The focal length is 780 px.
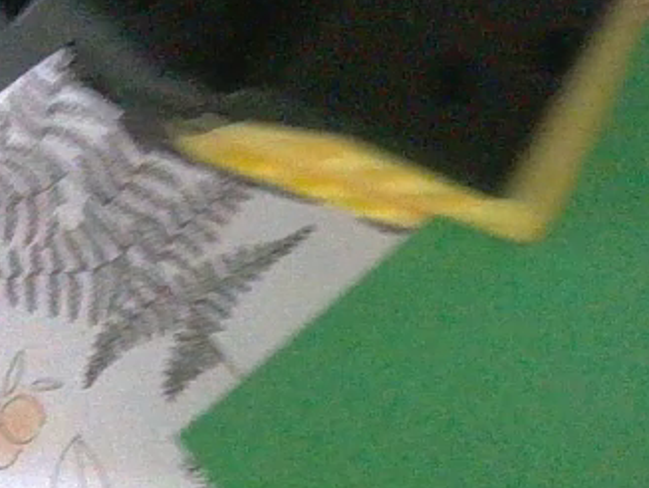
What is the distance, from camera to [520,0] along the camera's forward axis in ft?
0.312

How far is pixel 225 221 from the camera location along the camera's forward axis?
0.584ft

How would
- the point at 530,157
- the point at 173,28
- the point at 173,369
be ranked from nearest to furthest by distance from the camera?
1. the point at 173,28
2. the point at 530,157
3. the point at 173,369

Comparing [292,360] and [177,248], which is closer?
[292,360]

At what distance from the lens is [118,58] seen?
8.0cm

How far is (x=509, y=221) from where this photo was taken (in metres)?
0.113

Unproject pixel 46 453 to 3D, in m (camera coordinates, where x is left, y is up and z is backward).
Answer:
(0.061, -0.046, -0.163)

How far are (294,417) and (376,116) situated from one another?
51mm

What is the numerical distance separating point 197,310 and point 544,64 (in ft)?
0.322

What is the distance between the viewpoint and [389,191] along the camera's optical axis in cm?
11.0

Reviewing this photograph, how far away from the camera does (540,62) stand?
0.098 metres

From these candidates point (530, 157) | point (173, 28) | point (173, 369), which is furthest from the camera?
point (173, 369)

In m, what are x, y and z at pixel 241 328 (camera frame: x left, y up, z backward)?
(0.019, -0.019, -0.170)

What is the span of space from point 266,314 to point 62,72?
8.1 cm

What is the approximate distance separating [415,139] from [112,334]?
4.15 inches

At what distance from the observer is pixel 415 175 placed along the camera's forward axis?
96 millimetres

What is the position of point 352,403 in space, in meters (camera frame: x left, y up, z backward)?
(-0.004, -0.025, -0.119)

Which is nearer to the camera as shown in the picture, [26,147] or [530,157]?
[530,157]

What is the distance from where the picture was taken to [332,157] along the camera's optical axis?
9.9cm

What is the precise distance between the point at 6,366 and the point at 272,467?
0.086 meters

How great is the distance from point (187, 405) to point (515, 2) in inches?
4.24

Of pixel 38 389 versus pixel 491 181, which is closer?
pixel 491 181

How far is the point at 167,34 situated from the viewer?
0.254 feet
